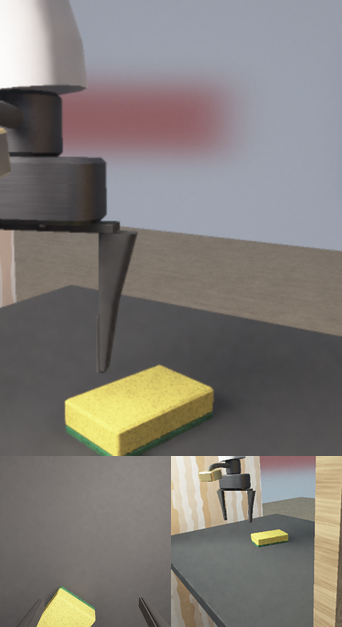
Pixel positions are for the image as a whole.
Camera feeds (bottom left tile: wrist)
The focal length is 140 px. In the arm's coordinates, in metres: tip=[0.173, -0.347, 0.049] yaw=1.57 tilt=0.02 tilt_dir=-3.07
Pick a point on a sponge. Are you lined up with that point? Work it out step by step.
Sponge: pixel (66, 614)
Where the gripper would land: (91, 566)
Error right in the image ≈ -0.039 m
Error up in the image ≈ -0.062 m
Image right, in the arm's axes = (cos(yaw), sin(yaw)) = (cos(1.57), sin(1.57)) = (0.001, 1.000)
Image up, in the arm's axes = (-sin(yaw), cos(yaw)) = (-1.000, 0.001)
Move = error right × image right + error up × image up = -0.039 × (0.001, 1.000) + (-0.062) × (-1.000, 0.001) = (0.062, -0.039) m
Target = tip + move = (0.173, -0.347) + (0.062, -0.039) = (0.235, -0.386) m
Length of the move = √(0.062² + (-0.039)²) = 0.073 m
Lined up (within 0.02 m)? 0.073 ≥ 0.02, so no
